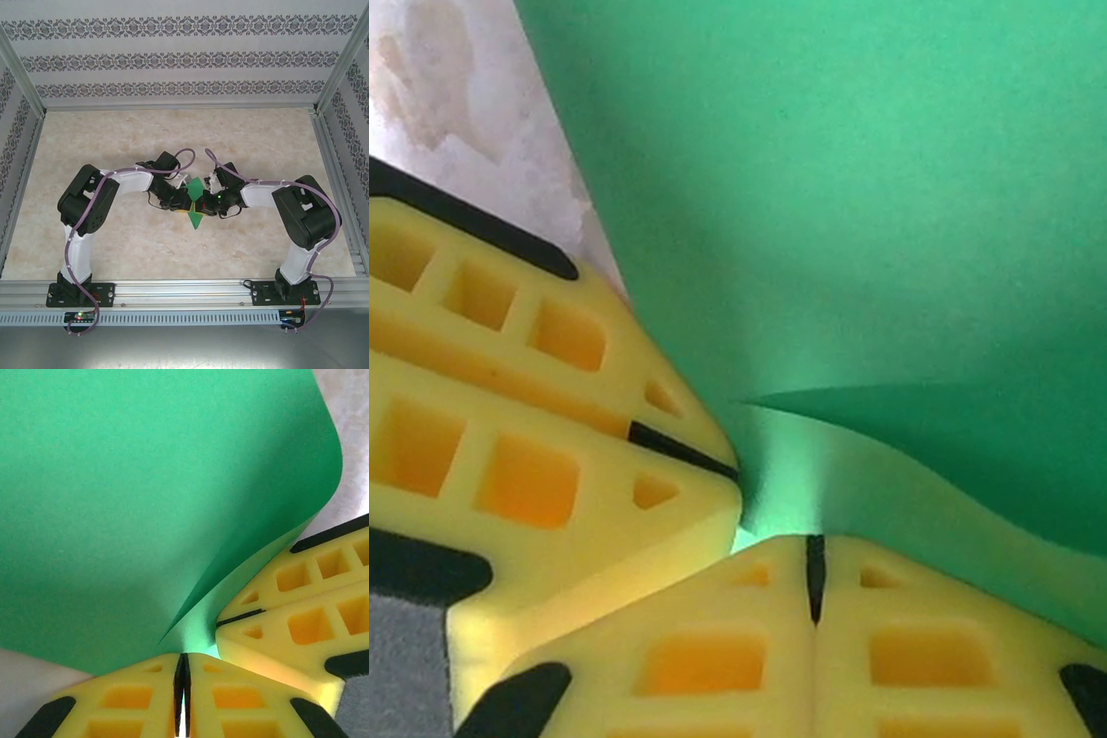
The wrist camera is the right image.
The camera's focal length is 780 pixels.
**Question:** the move, not forward, that aims the claw at the paper near (1013,102) (millimeters)? A rough figure will do.
**Answer:** That's 15 mm right and 59 mm up.

